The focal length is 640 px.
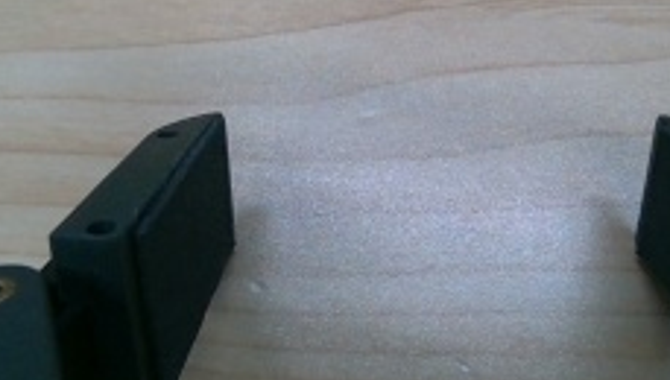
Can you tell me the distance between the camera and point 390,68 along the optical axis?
120 millimetres

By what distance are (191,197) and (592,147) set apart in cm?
7.1

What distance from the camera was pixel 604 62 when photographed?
11.8 cm

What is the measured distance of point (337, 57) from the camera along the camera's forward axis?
12.1 centimetres

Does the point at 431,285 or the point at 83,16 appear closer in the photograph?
the point at 431,285

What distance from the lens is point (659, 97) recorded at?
0.114 metres

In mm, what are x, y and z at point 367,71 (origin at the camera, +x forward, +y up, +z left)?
(120, 23, -6)

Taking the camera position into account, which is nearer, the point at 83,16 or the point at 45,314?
the point at 45,314

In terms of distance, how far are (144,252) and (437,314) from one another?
51 millimetres

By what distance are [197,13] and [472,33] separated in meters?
0.055

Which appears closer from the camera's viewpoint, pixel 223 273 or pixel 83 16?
pixel 223 273

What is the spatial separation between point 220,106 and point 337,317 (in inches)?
1.75

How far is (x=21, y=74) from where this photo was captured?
124 mm

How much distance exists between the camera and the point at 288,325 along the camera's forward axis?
102 millimetres

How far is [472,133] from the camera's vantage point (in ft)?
0.372

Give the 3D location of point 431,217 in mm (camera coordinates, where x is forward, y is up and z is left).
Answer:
(108, -5, -17)

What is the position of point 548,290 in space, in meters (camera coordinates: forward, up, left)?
(0.102, -0.016, -0.035)

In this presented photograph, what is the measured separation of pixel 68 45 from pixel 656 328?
117mm

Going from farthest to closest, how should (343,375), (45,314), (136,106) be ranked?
(136,106)
(343,375)
(45,314)

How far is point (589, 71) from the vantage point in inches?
4.62

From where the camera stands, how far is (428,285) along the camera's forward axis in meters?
0.103

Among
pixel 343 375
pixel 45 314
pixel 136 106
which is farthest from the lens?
pixel 136 106
